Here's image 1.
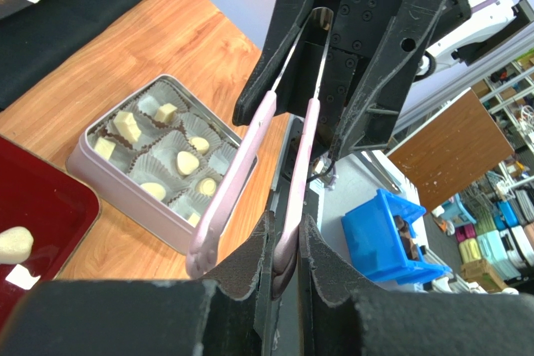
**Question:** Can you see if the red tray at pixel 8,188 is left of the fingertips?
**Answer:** yes

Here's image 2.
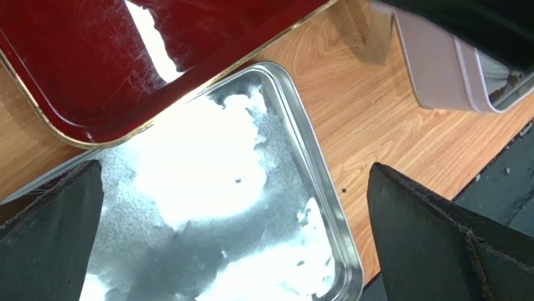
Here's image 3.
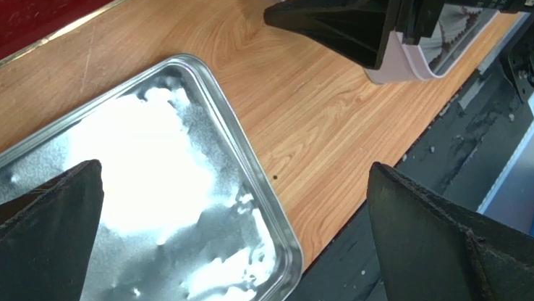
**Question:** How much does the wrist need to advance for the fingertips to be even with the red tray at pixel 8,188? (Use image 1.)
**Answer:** 105 millimeters ahead.

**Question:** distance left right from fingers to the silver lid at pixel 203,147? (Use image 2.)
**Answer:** 19 millimeters left, approximately.

